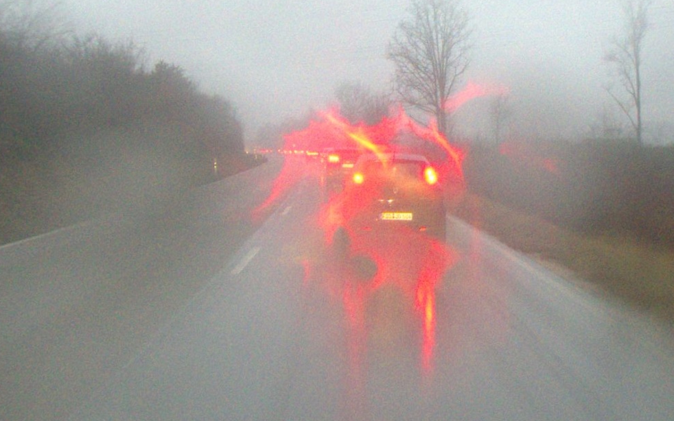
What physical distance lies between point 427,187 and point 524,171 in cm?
2775

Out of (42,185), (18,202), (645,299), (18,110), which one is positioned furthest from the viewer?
(18,110)

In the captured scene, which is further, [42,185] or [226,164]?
[226,164]

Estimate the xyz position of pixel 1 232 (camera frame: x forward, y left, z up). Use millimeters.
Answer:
(19899, 5907, -356)

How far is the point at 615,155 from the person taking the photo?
34.8 m

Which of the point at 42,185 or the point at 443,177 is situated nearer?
the point at 443,177

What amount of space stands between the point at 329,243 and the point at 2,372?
926cm

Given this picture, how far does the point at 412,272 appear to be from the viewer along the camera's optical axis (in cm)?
1675

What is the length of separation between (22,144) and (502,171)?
2154 cm

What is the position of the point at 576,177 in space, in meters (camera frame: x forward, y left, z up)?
(35.42, -7.73, 0.99)

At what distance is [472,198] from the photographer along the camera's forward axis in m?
16.7

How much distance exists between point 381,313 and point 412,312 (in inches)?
18.8

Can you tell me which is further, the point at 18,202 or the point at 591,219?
the point at 591,219

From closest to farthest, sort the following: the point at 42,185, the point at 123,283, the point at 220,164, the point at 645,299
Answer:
the point at 645,299 < the point at 123,283 < the point at 42,185 < the point at 220,164

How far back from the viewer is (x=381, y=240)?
16783mm

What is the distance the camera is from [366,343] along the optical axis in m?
16.7

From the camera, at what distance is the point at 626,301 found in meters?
11.6

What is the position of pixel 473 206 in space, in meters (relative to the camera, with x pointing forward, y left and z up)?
(16.74, -2.07, 0.07)

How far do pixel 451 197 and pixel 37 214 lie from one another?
11.1 meters

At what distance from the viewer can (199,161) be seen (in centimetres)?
5724

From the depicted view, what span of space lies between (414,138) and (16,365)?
9664 mm

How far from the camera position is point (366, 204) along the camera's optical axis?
1673cm

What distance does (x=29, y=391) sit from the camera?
23.3 feet
